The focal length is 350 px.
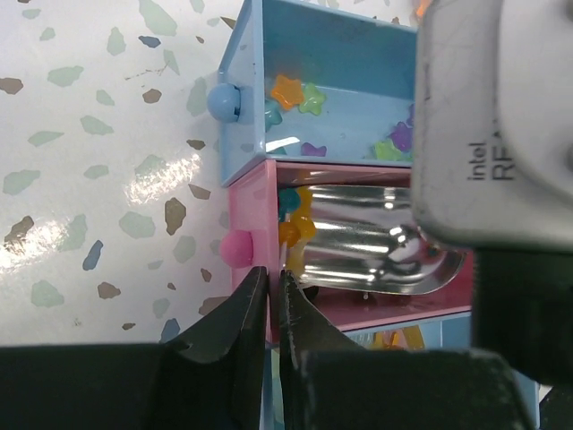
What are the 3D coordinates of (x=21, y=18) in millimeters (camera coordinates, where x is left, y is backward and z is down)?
(136, -174, -100)

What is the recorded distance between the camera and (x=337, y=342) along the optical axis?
0.246ft

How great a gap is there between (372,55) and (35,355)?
0.703ft

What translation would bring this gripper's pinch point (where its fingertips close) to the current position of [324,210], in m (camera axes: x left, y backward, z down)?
(-0.025, -0.036, -0.028)

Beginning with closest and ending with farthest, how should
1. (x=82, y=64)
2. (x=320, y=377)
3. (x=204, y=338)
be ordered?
(x=320, y=377), (x=204, y=338), (x=82, y=64)

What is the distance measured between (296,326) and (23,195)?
0.537 feet

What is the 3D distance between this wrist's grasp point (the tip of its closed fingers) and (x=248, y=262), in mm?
21

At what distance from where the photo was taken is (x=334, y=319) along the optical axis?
0.17m

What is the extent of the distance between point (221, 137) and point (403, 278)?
0.431 ft

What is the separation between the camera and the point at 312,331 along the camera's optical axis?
0.08 meters

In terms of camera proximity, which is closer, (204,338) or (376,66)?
(204,338)

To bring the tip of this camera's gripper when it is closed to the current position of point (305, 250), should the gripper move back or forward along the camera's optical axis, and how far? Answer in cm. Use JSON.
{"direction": "forward", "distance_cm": 3.2}

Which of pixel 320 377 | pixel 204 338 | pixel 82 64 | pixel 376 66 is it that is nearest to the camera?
pixel 320 377

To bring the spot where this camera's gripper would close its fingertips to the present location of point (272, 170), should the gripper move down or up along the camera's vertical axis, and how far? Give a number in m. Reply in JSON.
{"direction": "up", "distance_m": 0.043}

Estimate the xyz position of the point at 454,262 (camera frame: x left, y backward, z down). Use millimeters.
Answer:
(-90, -193, 25)

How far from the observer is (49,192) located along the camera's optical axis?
175mm

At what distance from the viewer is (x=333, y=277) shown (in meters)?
0.18

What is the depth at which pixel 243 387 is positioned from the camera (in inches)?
2.38

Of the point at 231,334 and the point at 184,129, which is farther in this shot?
the point at 184,129

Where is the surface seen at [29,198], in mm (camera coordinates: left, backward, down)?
(131, -171, -10)

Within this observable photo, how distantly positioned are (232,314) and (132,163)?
0.13 m

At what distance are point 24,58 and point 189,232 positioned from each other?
4.69 inches

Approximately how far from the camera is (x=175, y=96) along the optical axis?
201 millimetres

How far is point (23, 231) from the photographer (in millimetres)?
170

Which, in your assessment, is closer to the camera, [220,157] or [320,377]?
[320,377]

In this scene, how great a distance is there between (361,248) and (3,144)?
0.19 meters

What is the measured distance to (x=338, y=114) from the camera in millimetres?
237
